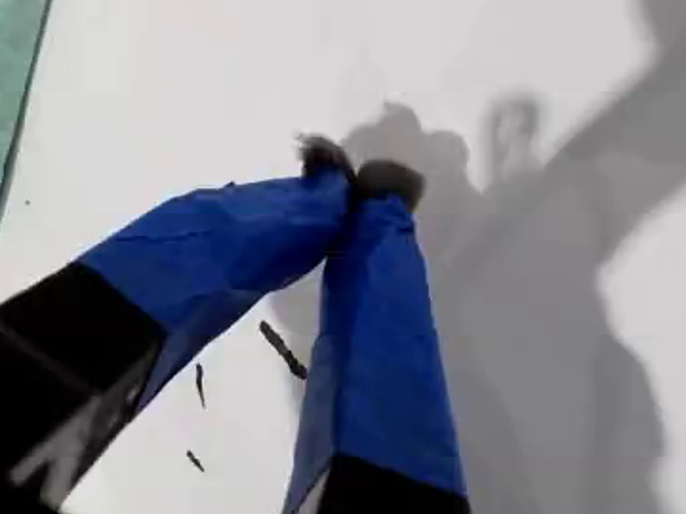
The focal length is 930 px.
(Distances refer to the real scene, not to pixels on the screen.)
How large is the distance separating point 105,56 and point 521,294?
0.114m

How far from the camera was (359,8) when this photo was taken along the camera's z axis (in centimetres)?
17.9

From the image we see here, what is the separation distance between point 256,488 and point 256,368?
1.21 inches

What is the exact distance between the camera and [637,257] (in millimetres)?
159

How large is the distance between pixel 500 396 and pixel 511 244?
30mm

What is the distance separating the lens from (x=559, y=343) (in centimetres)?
17.0

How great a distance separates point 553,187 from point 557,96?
0.62 inches

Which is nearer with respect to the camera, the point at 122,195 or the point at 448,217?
the point at 448,217

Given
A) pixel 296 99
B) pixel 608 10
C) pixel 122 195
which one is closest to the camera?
pixel 608 10

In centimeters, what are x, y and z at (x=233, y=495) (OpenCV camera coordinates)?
(-2.7, 5.9, 22.8)

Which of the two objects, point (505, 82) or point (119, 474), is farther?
point (119, 474)

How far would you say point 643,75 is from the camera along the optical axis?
152 millimetres

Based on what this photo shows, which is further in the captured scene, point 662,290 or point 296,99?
point 296,99

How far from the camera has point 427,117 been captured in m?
0.175

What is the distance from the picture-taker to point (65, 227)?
243 mm

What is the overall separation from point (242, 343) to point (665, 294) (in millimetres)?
98

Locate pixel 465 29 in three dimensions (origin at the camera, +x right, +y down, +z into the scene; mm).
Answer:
(22, -41, 167)

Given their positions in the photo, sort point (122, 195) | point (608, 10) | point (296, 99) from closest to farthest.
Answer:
point (608, 10)
point (296, 99)
point (122, 195)

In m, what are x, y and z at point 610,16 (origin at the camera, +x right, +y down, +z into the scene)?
(0.043, -0.039, 0.153)

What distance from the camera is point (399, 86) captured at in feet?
0.581

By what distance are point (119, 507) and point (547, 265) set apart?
0.481 feet

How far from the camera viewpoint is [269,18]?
19.1 centimetres

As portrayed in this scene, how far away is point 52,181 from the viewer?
0.793 feet
